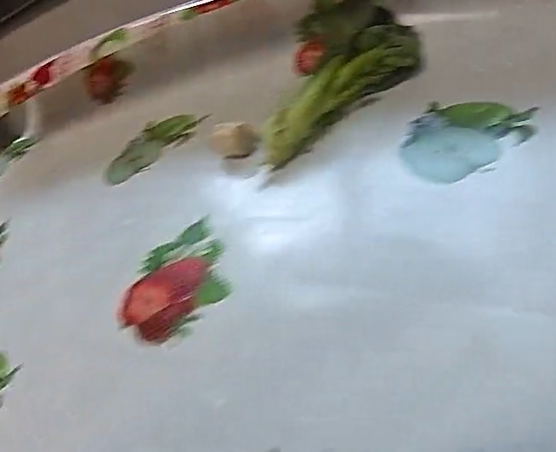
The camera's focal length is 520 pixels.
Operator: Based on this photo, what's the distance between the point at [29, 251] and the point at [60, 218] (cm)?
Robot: 3.9
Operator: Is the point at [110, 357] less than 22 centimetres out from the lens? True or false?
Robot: false
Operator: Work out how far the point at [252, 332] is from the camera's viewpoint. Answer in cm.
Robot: 25.1
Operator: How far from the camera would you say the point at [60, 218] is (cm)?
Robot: 42.6
